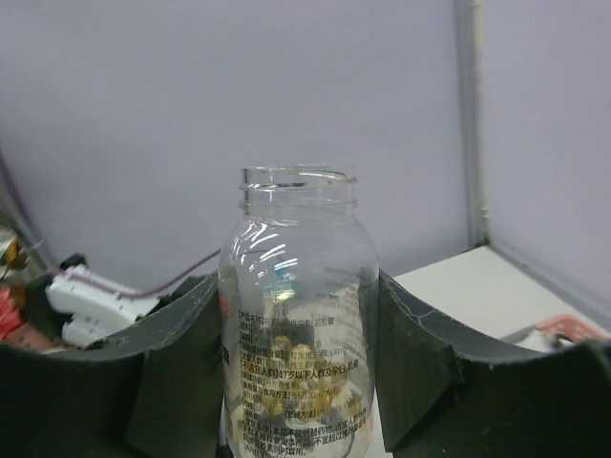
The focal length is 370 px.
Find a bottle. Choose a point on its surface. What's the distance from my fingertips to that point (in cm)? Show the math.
Where the fingertips would meet: at (300, 272), depth ≈ 14.9 cm
Bottle: at (298, 269), depth ≈ 10.0 cm
Ahead = object depth − fingertip depth = 10.0 − 14.9 = -4.9 cm
Right of the fingertips ≈ 0.0 cm
Down from the fingertips ≈ -0.6 cm
Distance = √(ahead² + right² + down²) = √((-4.9)² + 0.0² + (-0.6)²) = 4.9 cm
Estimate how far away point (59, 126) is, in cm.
71.2
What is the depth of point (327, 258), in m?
0.102
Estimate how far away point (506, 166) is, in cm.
84.2
